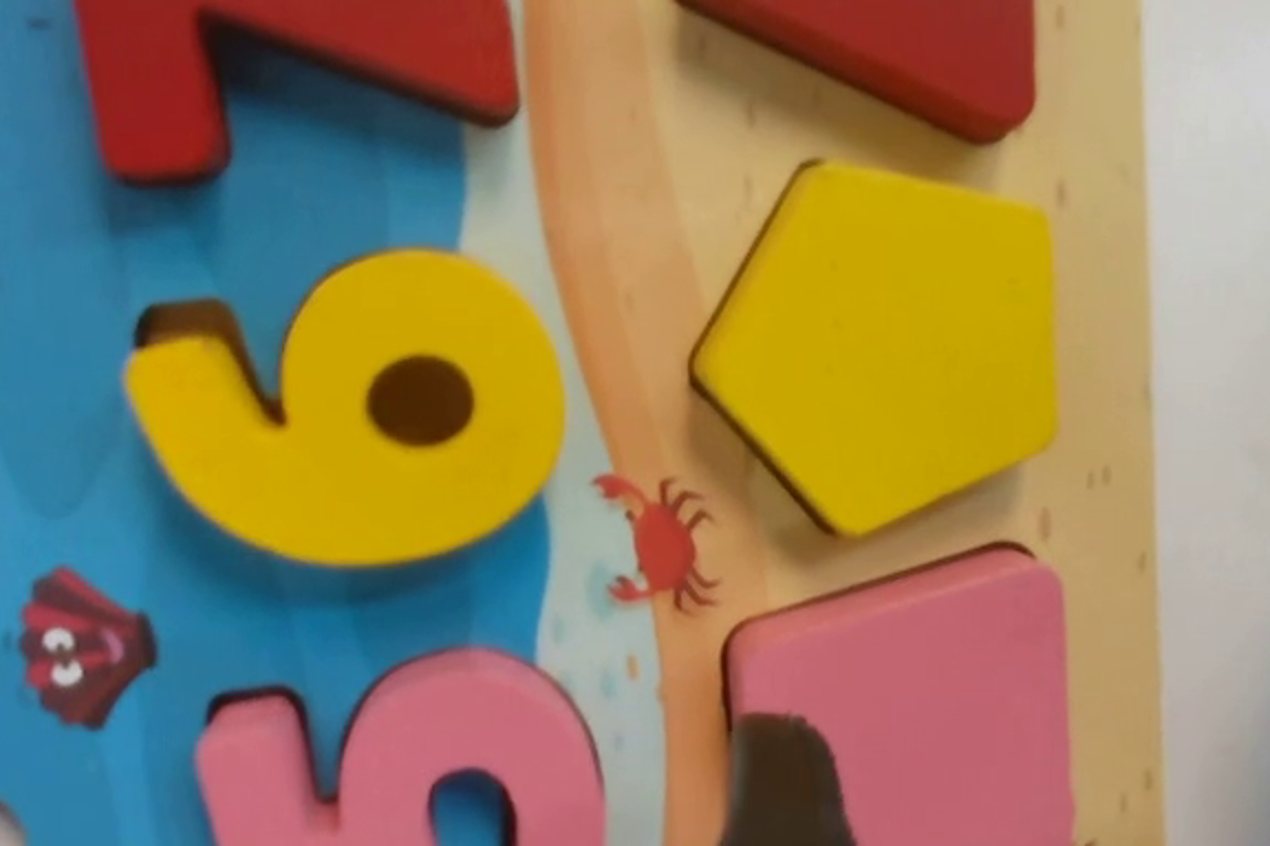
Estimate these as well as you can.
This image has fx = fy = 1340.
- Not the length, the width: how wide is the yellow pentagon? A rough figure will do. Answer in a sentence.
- Side to side, the width of the yellow pentagon is about 34 mm.
